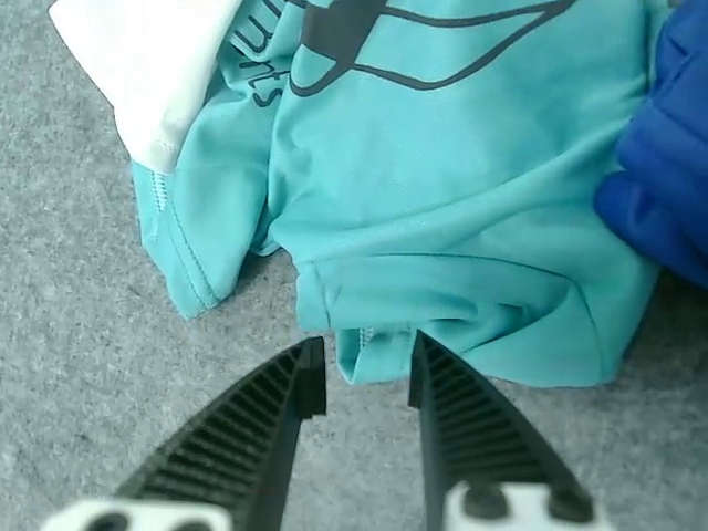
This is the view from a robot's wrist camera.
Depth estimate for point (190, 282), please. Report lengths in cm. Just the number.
21.3

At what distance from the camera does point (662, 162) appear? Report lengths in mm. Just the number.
127

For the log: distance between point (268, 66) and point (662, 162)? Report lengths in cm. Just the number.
14.2

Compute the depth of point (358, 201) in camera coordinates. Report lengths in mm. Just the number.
189

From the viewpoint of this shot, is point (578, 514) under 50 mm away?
No.

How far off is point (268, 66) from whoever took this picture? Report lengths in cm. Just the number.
19.7

